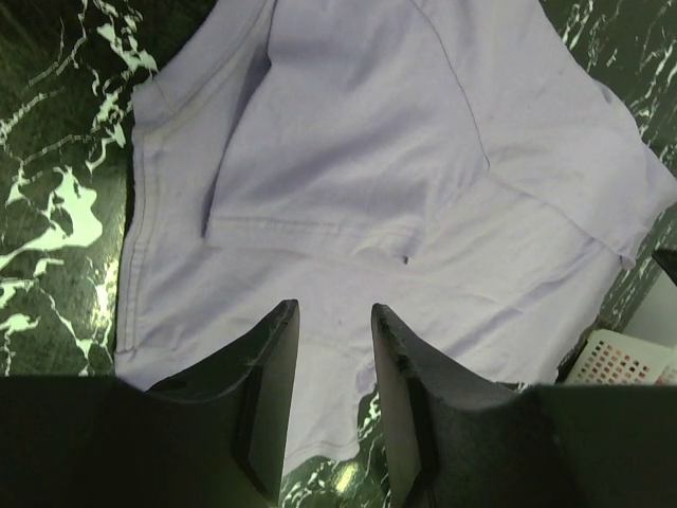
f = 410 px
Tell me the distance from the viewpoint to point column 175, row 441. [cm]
5.1
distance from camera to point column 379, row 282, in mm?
332
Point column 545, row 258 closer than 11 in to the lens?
nope
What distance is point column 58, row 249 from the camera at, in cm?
20.0
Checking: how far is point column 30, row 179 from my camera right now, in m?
0.182
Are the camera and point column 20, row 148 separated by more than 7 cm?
yep
